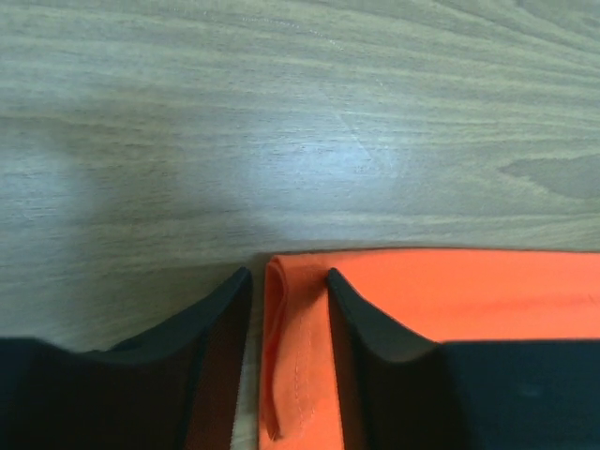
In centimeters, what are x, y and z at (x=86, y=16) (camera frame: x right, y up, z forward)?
(-6.9, 6.8, 11.6)

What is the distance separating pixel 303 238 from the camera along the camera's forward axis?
164 millimetres

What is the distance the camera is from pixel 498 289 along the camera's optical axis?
0.728 feet

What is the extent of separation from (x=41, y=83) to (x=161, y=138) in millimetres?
38

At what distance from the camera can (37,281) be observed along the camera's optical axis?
12.2cm

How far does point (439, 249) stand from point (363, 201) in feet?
0.193

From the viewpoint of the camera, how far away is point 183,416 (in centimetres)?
6.6

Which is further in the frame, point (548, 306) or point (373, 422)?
point (548, 306)

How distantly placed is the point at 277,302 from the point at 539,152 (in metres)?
0.194

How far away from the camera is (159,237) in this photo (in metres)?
0.137

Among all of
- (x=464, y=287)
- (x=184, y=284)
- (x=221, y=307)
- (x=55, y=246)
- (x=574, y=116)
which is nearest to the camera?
(x=221, y=307)

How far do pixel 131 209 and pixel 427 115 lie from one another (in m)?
0.144

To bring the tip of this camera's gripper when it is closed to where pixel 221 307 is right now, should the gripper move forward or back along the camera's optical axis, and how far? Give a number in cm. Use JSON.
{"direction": "back", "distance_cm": 5.0}

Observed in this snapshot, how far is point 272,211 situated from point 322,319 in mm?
54

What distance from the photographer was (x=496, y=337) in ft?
0.758

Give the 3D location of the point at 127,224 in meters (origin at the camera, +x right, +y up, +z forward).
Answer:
(-0.063, 0.002, 0.131)

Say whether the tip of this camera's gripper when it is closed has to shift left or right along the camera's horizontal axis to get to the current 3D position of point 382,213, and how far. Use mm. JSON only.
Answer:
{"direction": "right", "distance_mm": 45}

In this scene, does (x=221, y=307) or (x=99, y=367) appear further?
(x=221, y=307)

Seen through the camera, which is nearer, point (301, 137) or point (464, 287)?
point (301, 137)

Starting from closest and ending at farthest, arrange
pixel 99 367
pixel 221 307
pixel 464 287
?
pixel 99 367 < pixel 221 307 < pixel 464 287

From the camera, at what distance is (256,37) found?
14.1 cm

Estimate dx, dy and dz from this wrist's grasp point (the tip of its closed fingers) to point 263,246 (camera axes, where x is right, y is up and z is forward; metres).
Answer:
(-0.011, 0.009, 0.007)

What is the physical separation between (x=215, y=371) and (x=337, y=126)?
0.378 ft

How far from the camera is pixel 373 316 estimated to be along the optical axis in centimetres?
9.4

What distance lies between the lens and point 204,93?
13.6 centimetres

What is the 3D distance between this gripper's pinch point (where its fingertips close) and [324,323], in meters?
0.036

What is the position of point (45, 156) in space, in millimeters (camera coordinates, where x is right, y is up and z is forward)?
(-83, 24, 117)
